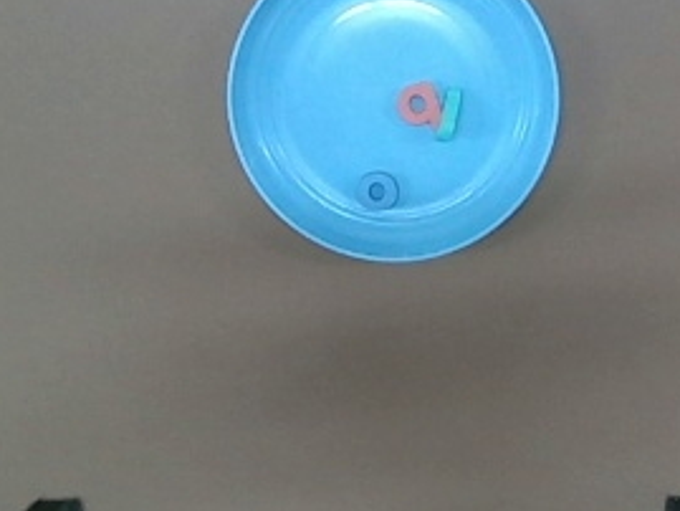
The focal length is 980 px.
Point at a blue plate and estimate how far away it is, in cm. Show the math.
Location: (395, 87)
Edge pixels: (228, 97), (557, 97)
Size in pixels = 557 − 228 = 329 px
Real size ≈ 19.7 cm
Depth = focal length × real size / size in pixels = 980 × 19.7 / 329 = 58.7 cm
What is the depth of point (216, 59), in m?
0.603
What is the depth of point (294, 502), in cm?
65.5
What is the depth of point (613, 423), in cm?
64.5
